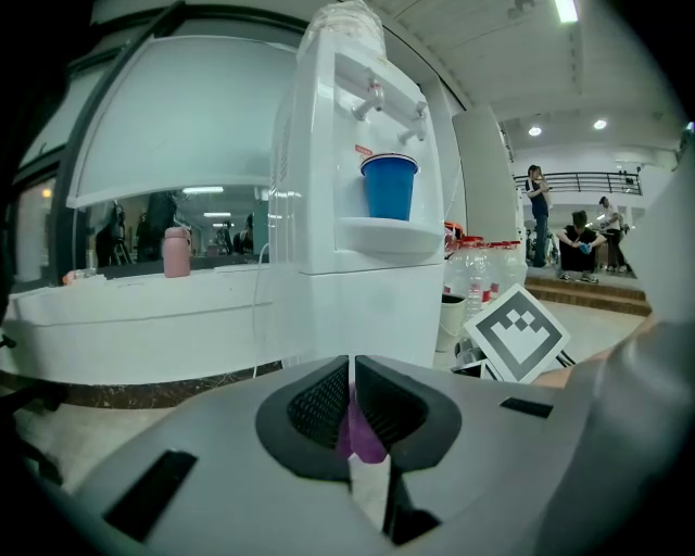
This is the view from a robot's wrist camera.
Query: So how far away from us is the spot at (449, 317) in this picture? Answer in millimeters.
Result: 591 millimeters.
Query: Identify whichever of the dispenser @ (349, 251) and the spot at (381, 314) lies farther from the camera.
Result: The spot at (381, 314).
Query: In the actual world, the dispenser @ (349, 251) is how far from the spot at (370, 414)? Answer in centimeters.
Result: 14.5 centimeters.
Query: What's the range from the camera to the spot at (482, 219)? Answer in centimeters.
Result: 107.3 centimeters.
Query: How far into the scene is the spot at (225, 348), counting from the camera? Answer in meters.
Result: 0.371 meters.
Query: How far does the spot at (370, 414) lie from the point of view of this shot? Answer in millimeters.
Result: 84 millimeters.
